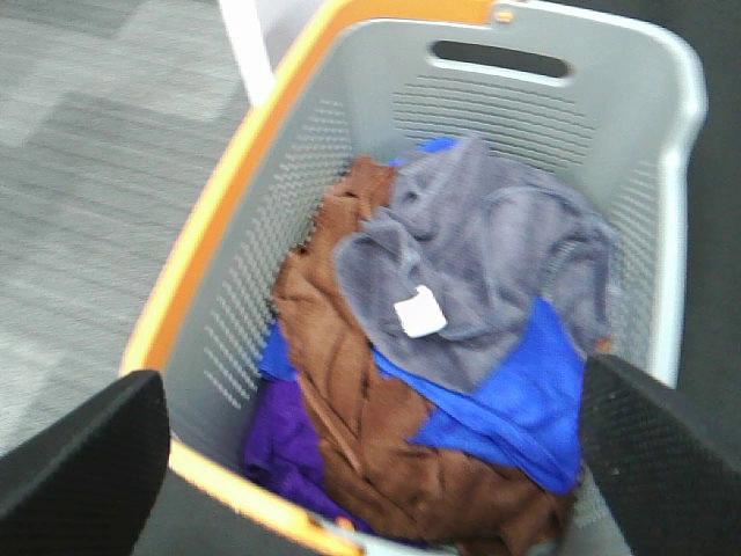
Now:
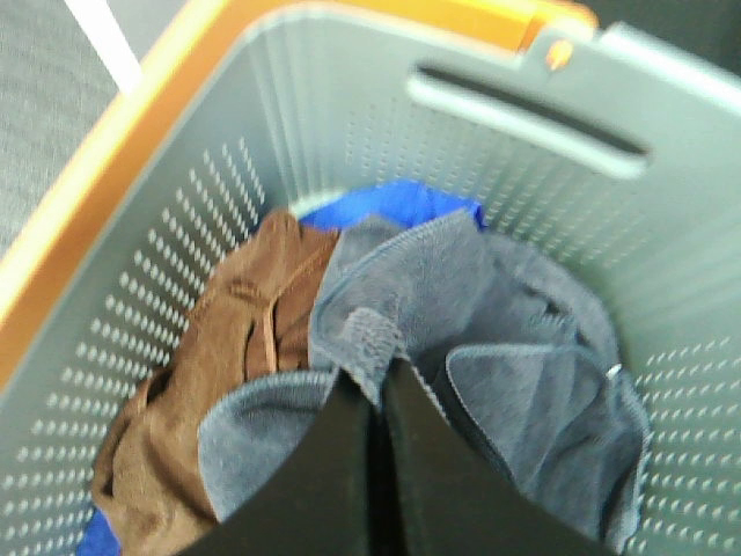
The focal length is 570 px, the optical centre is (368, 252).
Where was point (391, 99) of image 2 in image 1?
[422, 71]
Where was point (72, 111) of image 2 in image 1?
[162, 227]
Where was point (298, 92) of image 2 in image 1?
[369, 75]
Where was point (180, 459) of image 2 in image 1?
[322, 282]
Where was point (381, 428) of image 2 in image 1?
on the gripper
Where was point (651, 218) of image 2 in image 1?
[586, 113]
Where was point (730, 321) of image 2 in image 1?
[638, 150]
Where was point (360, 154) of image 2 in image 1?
[407, 122]
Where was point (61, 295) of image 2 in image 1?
[272, 145]
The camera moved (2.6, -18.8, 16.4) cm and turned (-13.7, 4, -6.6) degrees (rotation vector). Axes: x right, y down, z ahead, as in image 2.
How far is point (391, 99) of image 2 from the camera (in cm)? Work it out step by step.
In image 1: (422, 71)
Lens distortion: small
With the camera's turn undone = (422, 71) rotated by (13.7, -4, 6.6) degrees = (417, -87)
Parallax in y = -87 - 99 = -186 px
Pixels from centre = -87 - 252 = -339 px
Depth = (focal length * move down - pixels from centre * move ahead) / parallax = (570 * (-18.8) - (-339) * 16.4) / (-186) = (-10716 - (-5559.6)) / (-186) = -5156.4 / (-186) = 27.7 cm
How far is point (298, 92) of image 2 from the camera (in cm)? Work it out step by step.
In image 1: (369, 75)
Lens distortion: small
With the camera's turn undone = (369, 75) rotated by (13.7, -4, 6.6) degrees = (358, -91)
Parallax in y = -91 - 92 = -183 px
Pixels from centre = -91 - 252 = -343 px
Depth = (focal length * move down - pixels from centre * move ahead) / parallax = (570 * (-18.8) - (-343) * 16.4) / (-183) = (-10716 - (-5625.2)) / (-183) = -5090.8 / (-183) = 27.8 cm
